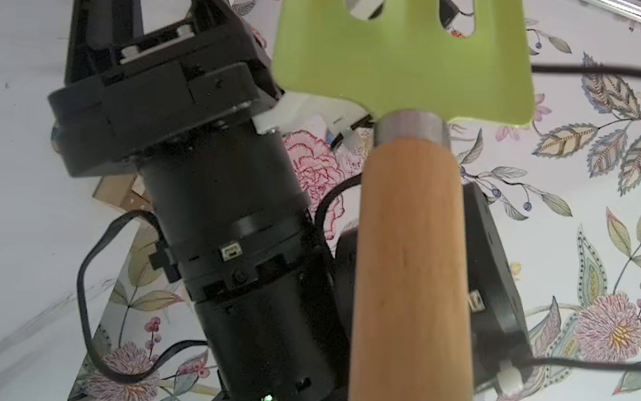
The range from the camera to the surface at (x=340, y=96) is 11.0 centimeters.
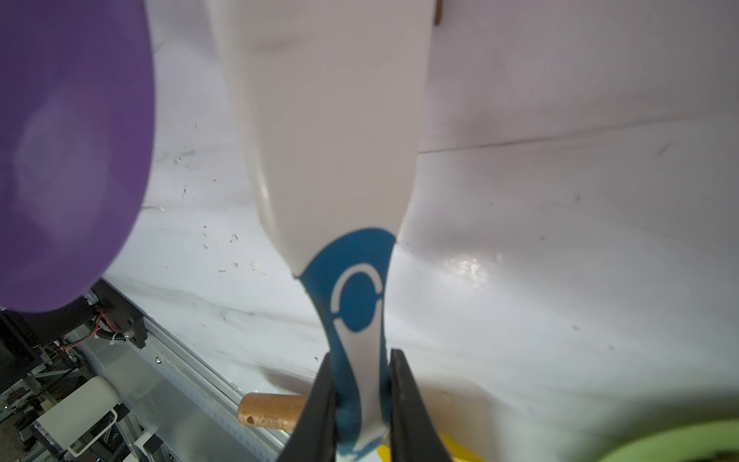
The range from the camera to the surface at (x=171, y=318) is 27.5 centimeters.
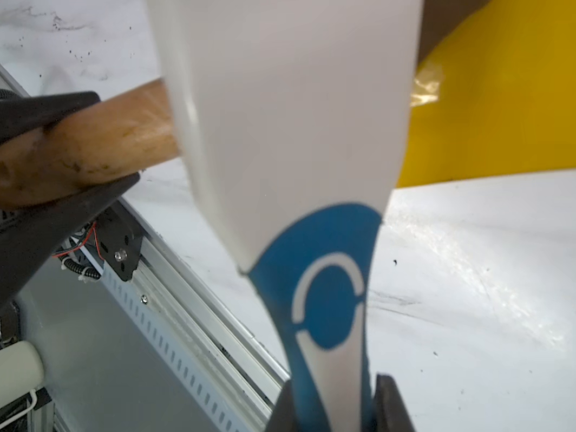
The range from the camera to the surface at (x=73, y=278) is 51.4 centimeters.
